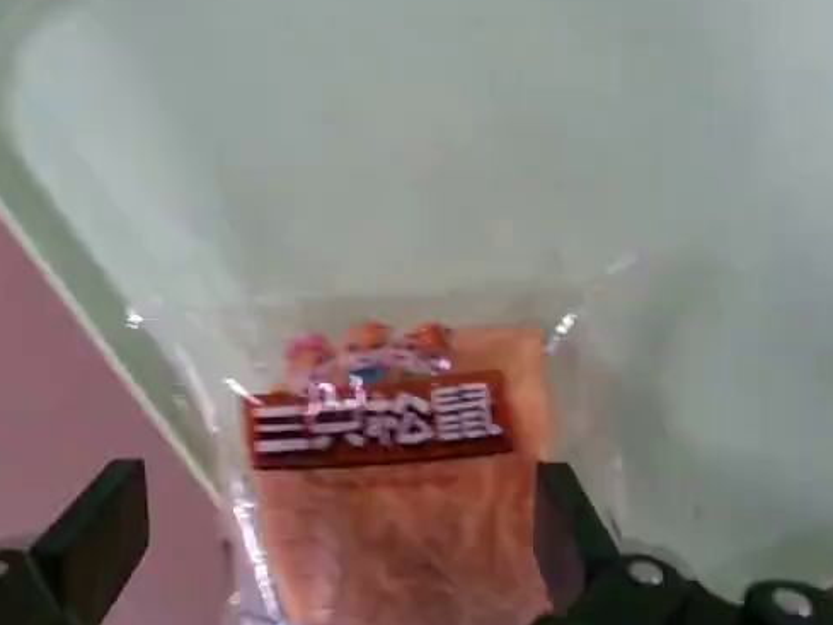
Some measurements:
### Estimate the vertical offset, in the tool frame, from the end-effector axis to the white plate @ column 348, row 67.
up by 0.098 metres

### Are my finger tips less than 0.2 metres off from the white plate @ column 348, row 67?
yes

